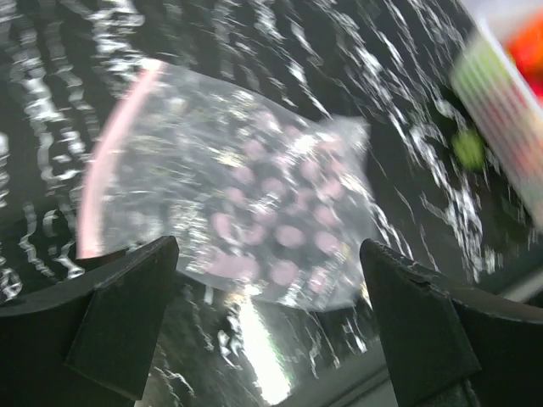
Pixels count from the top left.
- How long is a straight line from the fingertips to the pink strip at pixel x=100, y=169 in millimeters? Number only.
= 293
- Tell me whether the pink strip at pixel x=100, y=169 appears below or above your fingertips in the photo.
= above
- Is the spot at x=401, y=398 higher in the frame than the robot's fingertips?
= no
